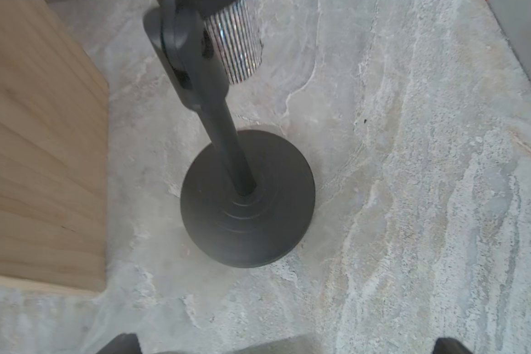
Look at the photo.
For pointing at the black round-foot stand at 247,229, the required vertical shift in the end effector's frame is down.
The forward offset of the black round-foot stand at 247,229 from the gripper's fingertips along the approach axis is 13.4cm.
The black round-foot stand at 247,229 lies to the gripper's left.
